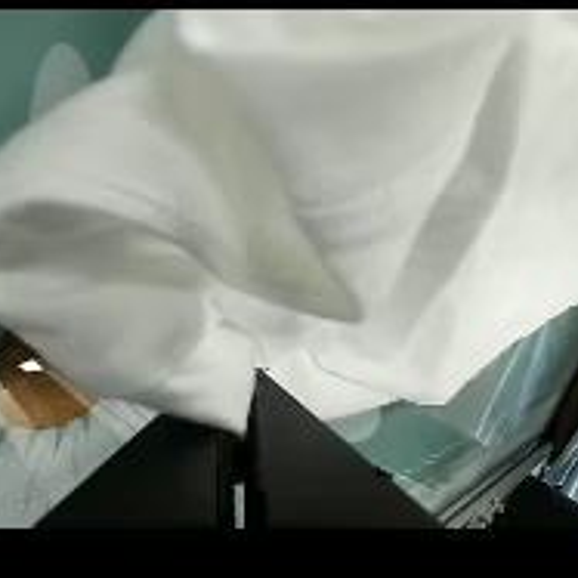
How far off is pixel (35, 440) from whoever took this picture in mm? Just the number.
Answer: 159
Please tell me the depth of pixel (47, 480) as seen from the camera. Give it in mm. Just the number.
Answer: 169
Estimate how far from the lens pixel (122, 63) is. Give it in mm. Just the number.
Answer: 134
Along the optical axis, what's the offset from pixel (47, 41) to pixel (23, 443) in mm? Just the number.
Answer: 37
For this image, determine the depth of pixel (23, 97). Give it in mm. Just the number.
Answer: 121
